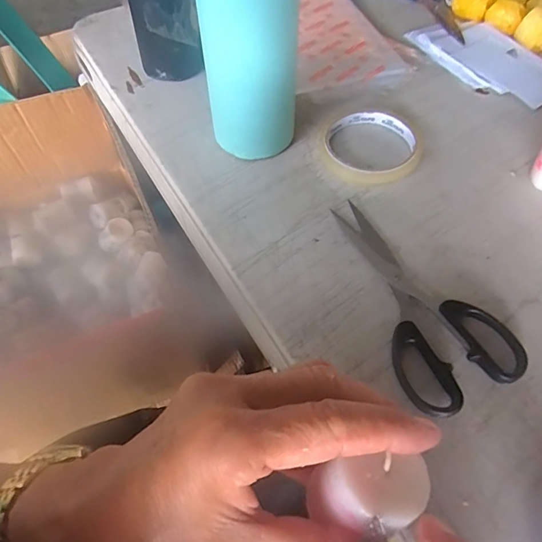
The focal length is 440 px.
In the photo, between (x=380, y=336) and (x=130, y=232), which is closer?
(x=380, y=336)

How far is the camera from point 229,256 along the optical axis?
1.087ft

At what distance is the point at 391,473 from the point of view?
157 mm

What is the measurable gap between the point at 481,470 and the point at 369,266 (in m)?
0.15

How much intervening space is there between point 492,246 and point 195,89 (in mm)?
313

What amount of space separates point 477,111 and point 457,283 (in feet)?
0.68

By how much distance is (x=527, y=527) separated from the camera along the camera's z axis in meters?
0.23

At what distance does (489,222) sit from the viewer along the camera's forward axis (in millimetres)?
344

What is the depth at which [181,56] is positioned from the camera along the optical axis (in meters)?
0.43

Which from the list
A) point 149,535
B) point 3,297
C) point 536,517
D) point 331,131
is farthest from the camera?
point 3,297

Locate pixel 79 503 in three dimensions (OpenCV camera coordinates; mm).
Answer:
(-75, 91, 171)

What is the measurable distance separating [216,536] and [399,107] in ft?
1.30

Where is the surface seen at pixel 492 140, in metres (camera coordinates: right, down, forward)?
(0.201, -0.118, 0.396)

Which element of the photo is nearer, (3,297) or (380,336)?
(380,336)

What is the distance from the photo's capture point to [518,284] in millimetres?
311

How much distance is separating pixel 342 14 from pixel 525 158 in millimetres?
259

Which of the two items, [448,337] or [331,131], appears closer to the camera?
[448,337]

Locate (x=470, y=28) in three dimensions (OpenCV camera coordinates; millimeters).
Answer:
(221, -268, 483)

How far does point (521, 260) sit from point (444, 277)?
62mm

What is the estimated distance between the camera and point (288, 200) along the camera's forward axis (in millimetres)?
357

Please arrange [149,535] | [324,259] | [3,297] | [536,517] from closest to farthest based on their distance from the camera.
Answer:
[149,535]
[536,517]
[324,259]
[3,297]

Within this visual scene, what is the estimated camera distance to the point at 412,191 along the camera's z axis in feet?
1.19

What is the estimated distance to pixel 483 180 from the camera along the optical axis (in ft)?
1.21
